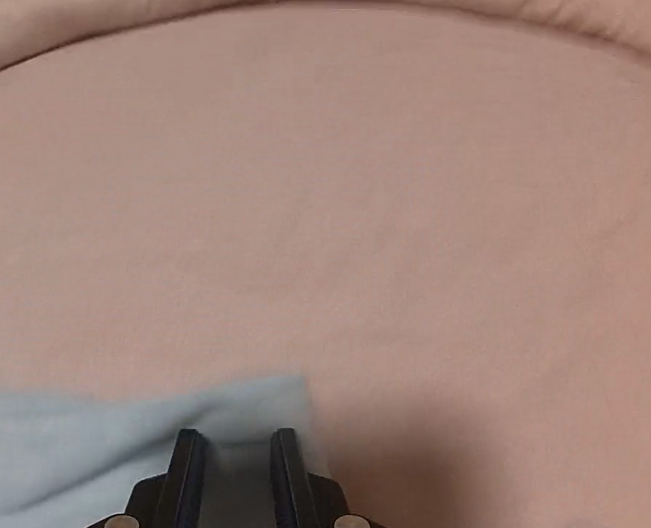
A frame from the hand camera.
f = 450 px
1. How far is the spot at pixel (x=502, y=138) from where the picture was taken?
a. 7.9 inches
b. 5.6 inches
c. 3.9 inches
a
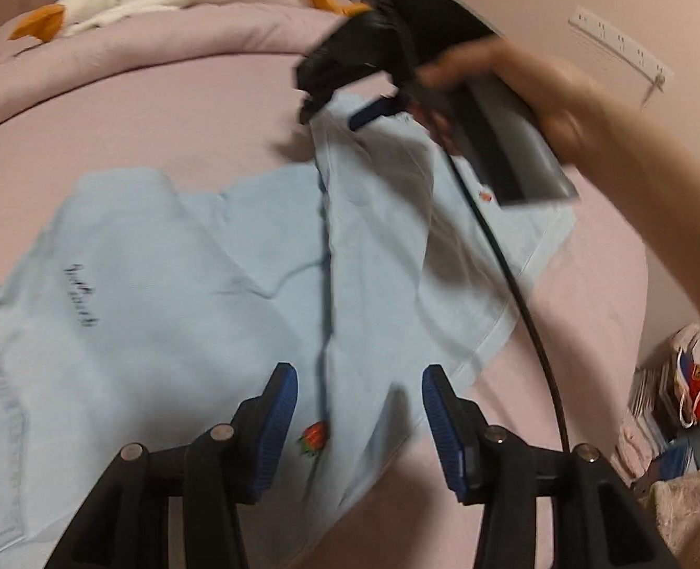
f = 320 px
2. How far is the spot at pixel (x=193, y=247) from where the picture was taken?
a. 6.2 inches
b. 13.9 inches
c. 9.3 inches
a
